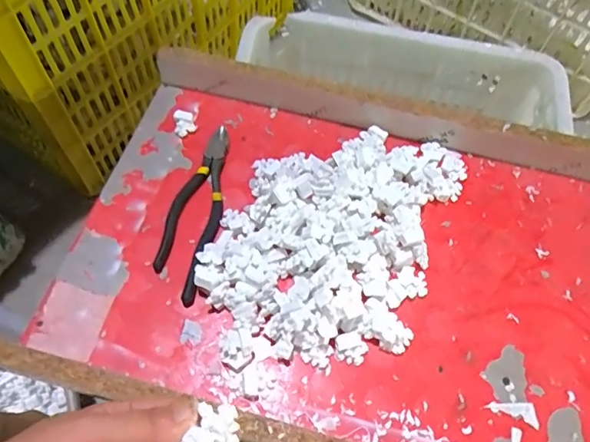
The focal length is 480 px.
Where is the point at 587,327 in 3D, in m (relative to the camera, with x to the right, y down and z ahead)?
(0.278, 0.101, 0.457)

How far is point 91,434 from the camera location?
0.726 feet

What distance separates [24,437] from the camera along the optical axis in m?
0.223

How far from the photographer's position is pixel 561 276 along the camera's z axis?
0.483 meters

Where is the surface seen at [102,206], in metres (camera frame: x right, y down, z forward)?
(-0.199, -0.015, 0.498)

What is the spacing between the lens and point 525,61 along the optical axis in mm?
642

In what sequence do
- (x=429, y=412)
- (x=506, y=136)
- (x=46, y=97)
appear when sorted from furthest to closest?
(x=46, y=97) > (x=506, y=136) > (x=429, y=412)

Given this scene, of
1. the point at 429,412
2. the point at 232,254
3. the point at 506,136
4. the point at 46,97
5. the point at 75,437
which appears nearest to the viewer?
the point at 75,437

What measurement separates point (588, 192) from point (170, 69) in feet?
1.623

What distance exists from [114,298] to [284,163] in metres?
0.218

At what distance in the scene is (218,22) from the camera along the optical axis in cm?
87.4

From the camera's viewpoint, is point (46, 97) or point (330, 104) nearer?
point (330, 104)

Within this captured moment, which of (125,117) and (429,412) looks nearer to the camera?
(429,412)

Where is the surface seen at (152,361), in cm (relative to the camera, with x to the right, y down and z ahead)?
(-12.8, 12.7, 43.3)

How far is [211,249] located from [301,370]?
0.465 ft

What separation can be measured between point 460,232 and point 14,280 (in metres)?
0.692

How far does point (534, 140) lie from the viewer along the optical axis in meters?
0.525

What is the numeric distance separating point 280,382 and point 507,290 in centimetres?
24.0

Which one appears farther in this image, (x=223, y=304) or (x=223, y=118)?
(x=223, y=118)

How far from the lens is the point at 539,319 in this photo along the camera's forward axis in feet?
1.510

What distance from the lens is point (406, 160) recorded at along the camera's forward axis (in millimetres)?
510

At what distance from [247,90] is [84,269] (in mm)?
269

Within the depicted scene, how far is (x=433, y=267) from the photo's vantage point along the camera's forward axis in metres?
0.478
